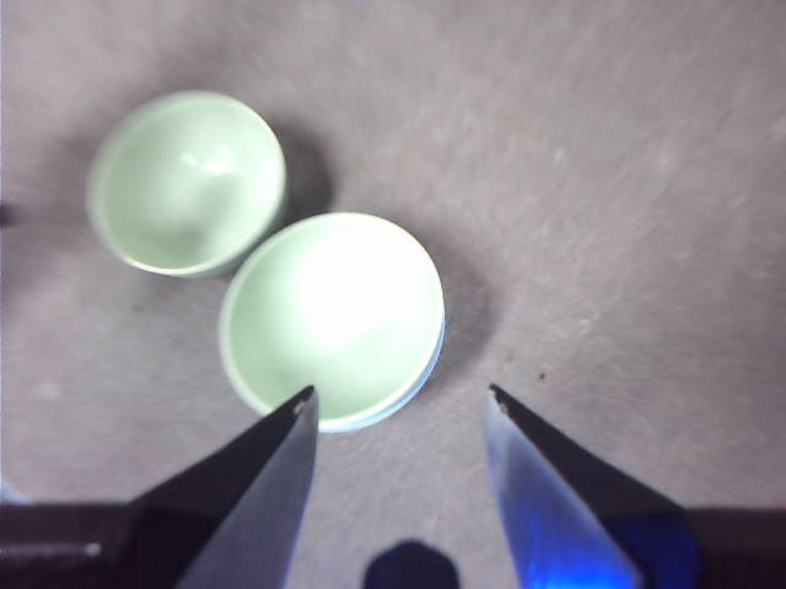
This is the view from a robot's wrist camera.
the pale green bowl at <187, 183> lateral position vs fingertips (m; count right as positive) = -0.17
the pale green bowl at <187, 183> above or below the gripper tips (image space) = above
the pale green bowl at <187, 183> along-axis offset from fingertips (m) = 0.33
